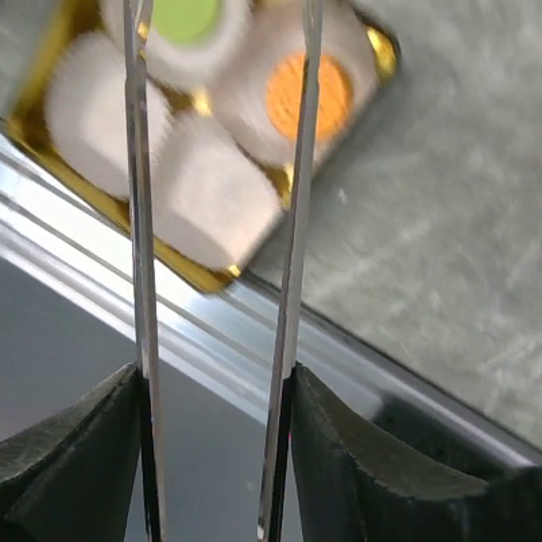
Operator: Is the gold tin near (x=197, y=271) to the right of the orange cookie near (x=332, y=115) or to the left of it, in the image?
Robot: left
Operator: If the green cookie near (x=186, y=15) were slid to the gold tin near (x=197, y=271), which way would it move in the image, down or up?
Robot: down
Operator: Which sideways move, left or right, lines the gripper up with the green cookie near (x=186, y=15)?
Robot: left
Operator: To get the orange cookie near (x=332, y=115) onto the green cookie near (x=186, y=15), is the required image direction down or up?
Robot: up
